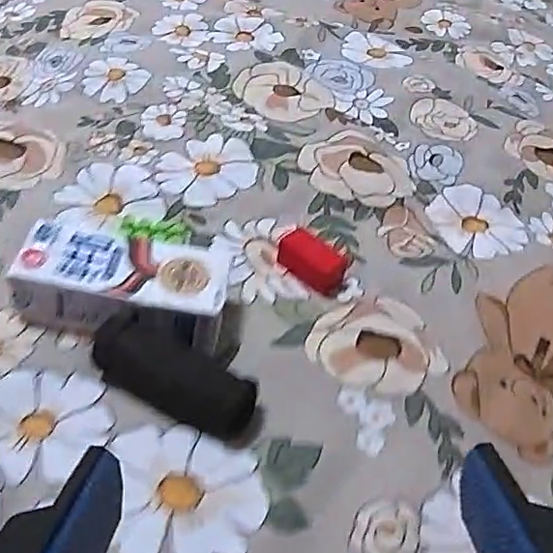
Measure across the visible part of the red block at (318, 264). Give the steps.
Physical span ≈ 4.7 cm
Edges: (280, 239), (344, 281)
Span in pixels = √((344 − 280)² + (281 − 239)²) = 77 px
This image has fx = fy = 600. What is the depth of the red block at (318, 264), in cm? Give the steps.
Depth = focal length × physical span / span in pixels = 600 × 4.7 / 77 = 36.6 cm
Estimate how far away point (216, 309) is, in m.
0.30
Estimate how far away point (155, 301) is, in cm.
30.1
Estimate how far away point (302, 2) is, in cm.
63.5
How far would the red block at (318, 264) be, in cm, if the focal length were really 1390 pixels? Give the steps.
Depth = focal length × physical span / span in pixels = 1390 × 4.7 / 77 = 84.8 cm
